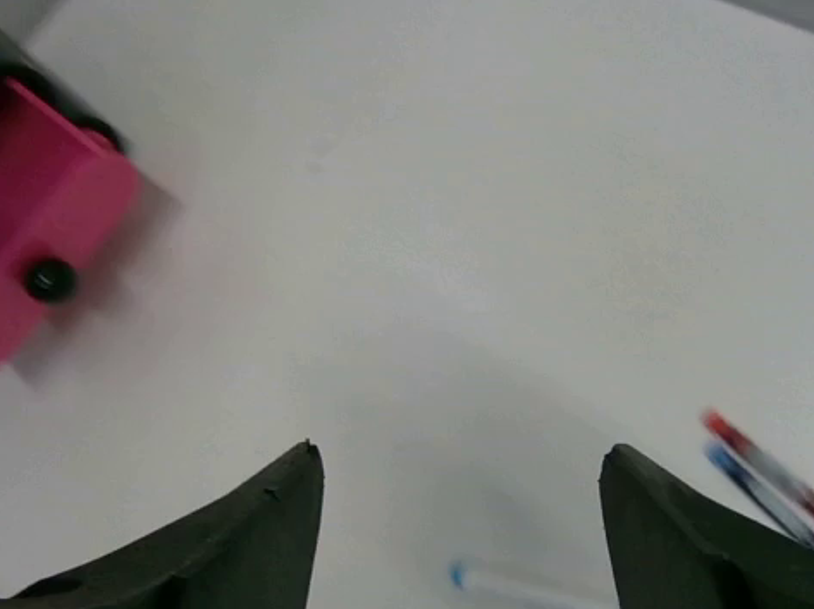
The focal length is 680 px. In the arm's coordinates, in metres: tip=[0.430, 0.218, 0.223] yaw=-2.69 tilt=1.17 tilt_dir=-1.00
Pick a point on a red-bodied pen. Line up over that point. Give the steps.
Red-bodied pen: pixel (773, 472)
Going straight down, the gripper lands at: (588, 521)
Offset right in the picture ≈ 0.096 m
Offset up in the picture ≈ 0.021 m
Picture right, in the arm's axes = (cos(yaw), sin(yaw)) = (cos(-2.69), sin(-2.69)) = (-0.900, -0.436)
Picture up, in the arm's axes = (-sin(yaw), cos(yaw)) = (0.436, -0.900)
Move = offset right · picture right + offset up · picture up = 0.096 · (-0.900, -0.436) + 0.021 · (0.436, -0.900) = (-0.077, -0.061) m
Target = tip + move = (0.430, 0.218) + (-0.077, -0.061) = (0.353, 0.157) m
Length of the move = √((-0.077)² + (-0.061)²) = 0.098 m
Lined up already (within 0.02 m)? 0.098 ≥ 0.02, so no
